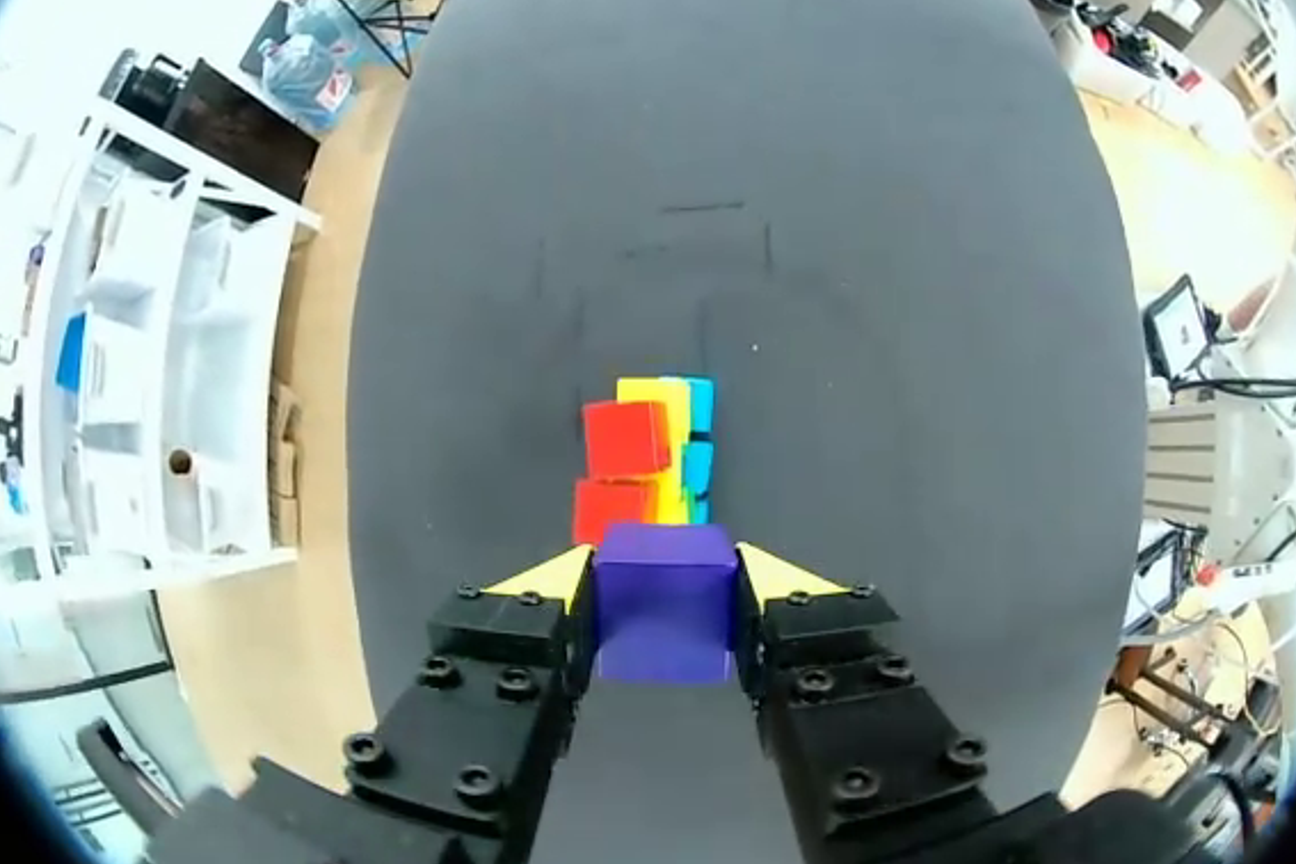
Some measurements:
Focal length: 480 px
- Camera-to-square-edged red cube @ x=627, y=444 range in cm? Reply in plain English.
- 19.1 cm, roughly.
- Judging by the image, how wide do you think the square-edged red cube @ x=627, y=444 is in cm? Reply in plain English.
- Looks like 3.4 cm.
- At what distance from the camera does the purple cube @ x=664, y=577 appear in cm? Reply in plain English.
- Close to 9.7 cm.
